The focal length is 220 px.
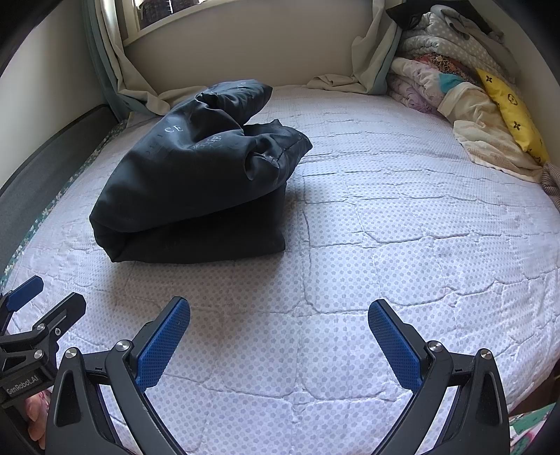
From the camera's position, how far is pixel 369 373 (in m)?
0.14

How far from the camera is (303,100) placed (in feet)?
1.89

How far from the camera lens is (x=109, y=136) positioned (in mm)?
773

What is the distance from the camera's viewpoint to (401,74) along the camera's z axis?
0.42 meters

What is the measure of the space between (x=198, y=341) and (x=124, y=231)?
148mm

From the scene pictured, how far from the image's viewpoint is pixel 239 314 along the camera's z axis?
0.19 meters

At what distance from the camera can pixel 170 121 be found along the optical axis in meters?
0.19

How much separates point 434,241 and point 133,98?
1.21 meters

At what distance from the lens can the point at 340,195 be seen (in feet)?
0.91

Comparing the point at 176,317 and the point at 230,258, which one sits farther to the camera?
the point at 230,258

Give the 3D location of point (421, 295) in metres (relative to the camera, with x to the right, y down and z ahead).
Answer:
(0.139, 0.054, 0.169)

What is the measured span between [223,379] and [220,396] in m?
0.02

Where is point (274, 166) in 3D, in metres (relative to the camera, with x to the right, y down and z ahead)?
(-0.002, -0.061, 0.176)

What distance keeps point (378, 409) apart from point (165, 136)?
1.019ft

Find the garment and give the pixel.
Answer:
(196, 174)

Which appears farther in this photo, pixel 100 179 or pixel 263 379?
pixel 100 179

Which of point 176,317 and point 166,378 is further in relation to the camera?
point 166,378

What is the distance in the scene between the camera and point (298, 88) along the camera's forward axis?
28.06 inches
